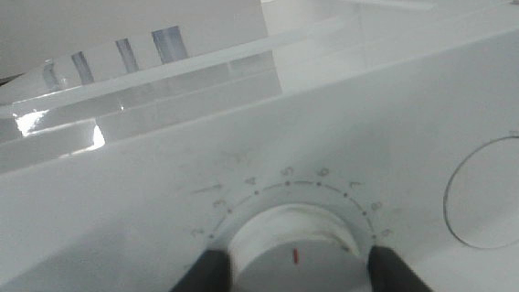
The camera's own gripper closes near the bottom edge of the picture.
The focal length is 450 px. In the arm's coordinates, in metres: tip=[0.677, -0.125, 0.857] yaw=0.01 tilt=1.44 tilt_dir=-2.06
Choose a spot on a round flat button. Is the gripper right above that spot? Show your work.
Round flat button: at (502, 192)
Going straight down, the gripper lands at: (293, 283)
Offset right in the image: about -0.009 m (measured parallel to the ground, though from here the point appears right of the landing spot)
Offset up in the image: about -0.007 m (measured parallel to the ground, though from here the point appears above the landing spot)
Image right, in the arm's axes = (cos(yaw), sin(yaw)) = (cos(0.01), sin(0.01)) = (1.000, 0.010)
Image up, in the arm's axes = (-sin(yaw), cos(yaw)) = (-0.010, 1.000)
Move = offset right * image right + offset up * image up = -0.009 * (1.000, 0.010) + (-0.007) * (-0.010, 1.000) = (-0.009, -0.007) m
New position = tip + move = (0.677, -0.125) + (-0.009, -0.007) = (0.668, -0.132) m
Distance to move = sqrt((-0.009)^2 + (-0.007)^2) = 0.011 m
Lined up (within 0.02 m)? 0.011 < 0.02, so yes
